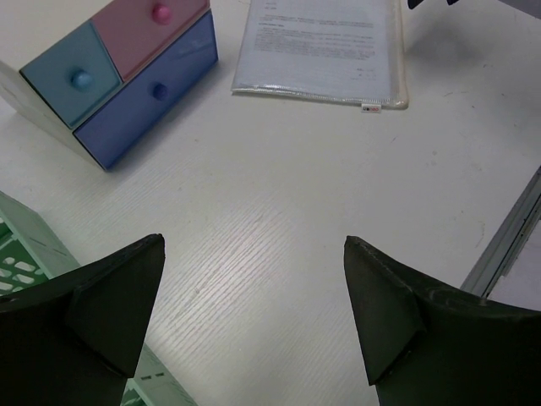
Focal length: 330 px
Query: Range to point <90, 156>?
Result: 37.1 cm
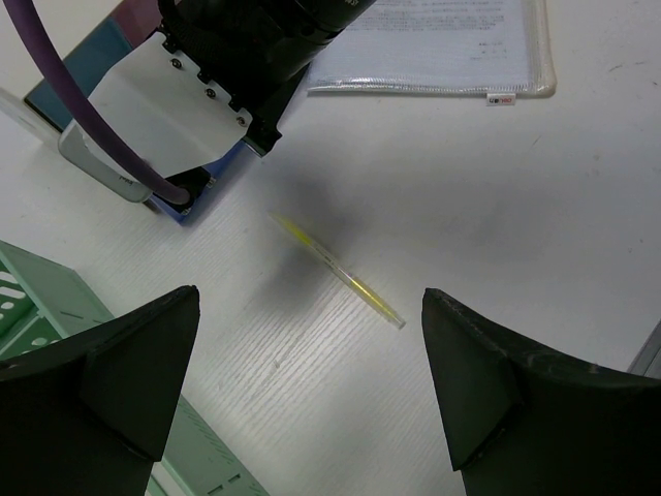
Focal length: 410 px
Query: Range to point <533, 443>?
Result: 6.9 cm
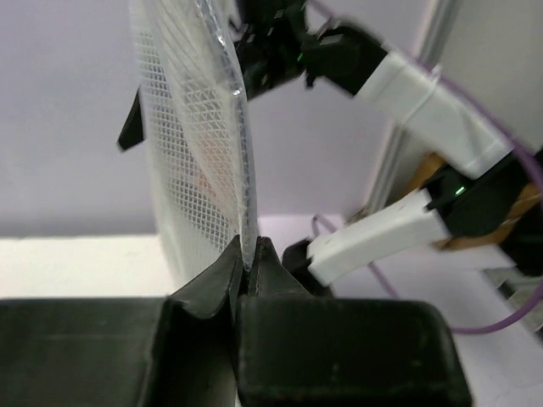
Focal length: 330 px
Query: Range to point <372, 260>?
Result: 48.2 cm
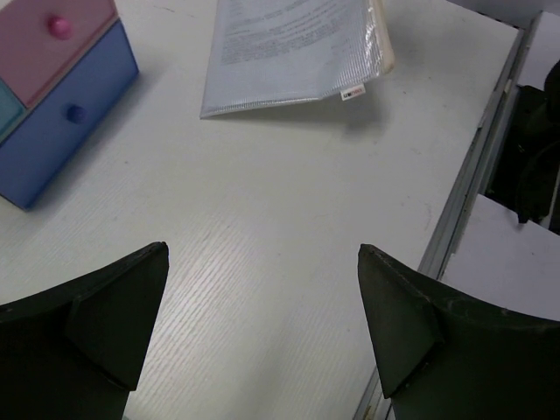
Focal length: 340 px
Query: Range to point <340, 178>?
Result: 40.6 cm
